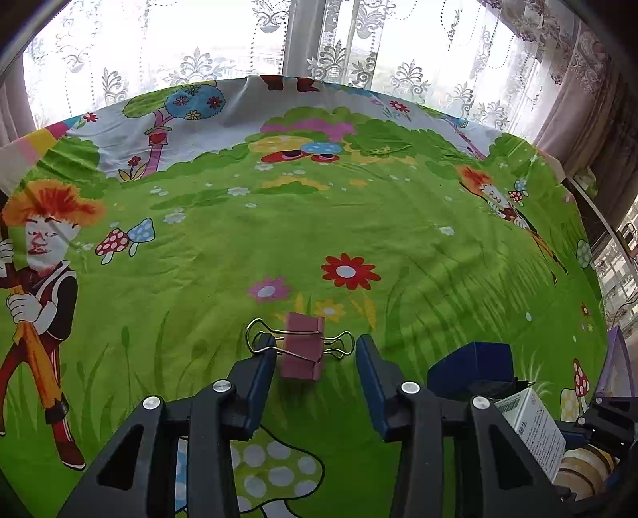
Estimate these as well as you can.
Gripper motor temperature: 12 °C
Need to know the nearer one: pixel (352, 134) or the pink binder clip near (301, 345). the pink binder clip near (301, 345)
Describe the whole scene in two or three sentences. A black two-fingered gripper reaches toward a pink binder clip with silver wire handles. Behind it is a bright green cloth printed with flowers, mushrooms and cartoon figures with orange hair. Sheer patterned curtains hang at the top, and a dark blue object and a white box with printed text sit at the lower right.
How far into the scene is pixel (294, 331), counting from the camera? 11.5 cm
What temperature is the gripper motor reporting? The gripper motor is reporting 12 °C.
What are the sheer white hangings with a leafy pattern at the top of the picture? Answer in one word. Curtains
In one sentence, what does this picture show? It shows a robot gripper with a pink binder clip between its fingers, in front of a green cartoon-print cloth near a curtained window.
